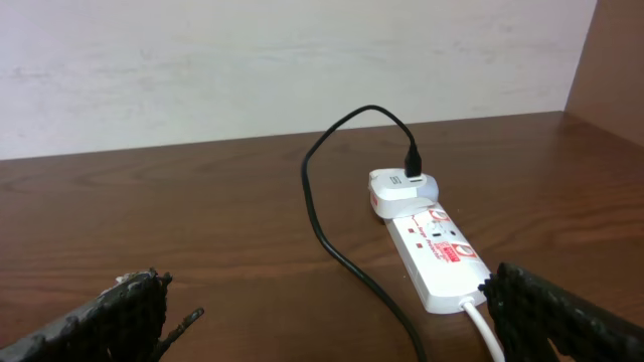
Which way must the socket near column 433, row 250 move, left or right in the image, to line up with the gripper?
(a) left
(b) right
a
Would the fingertips move past the socket near column 433, row 250 with the gripper advancing 0.4 m?
(a) No
(b) Yes
b
Need to move the gripper away from the white plug near column 400, row 189 — which way sideways should it go?
(a) left
(b) right
a
Which horizontal direction should the white lead near column 483, row 327 be moved so that it is in the centre of the image, not off to one side?
(a) left
(b) right
a
The socket near column 433, row 250 doesn't move. Which direction in the frame, up or down, does the white plug near column 400, row 189 have to travel to reach it?
(a) up
(b) down
b
On screen, relative to the white plug near column 400, row 189, is the white lead near column 483, row 327 up or down?
(a) down
(b) up
a
